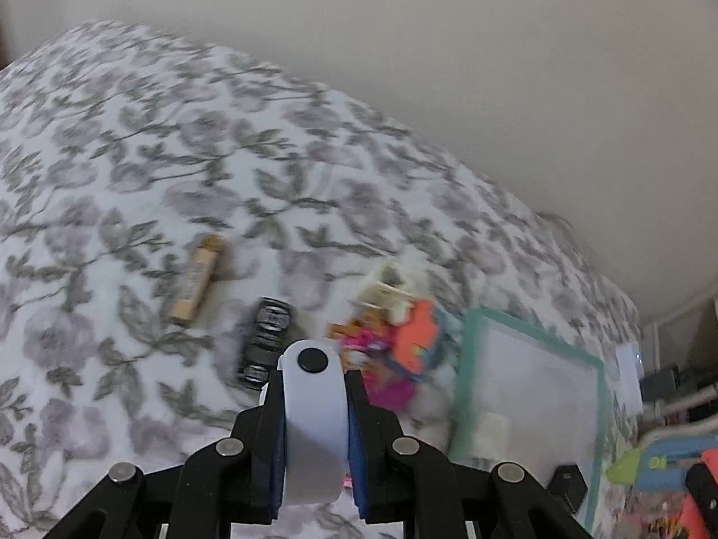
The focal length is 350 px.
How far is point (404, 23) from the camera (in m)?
0.36
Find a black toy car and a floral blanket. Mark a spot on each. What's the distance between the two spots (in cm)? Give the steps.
Black toy car: at (267, 336), depth ≈ 25.7 cm
Floral blanket: at (24, 251), depth ≈ 25.6 cm
Offset across the image ≈ 26.0 cm
Depth offset = 25.7 − 25.6 = 0.1 cm
Straight-line distance = √(offset across the image² + depth offset²) = √(26.0² + 0.1²) = 26.0 cm
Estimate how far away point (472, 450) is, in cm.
25.2
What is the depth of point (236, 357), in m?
0.27
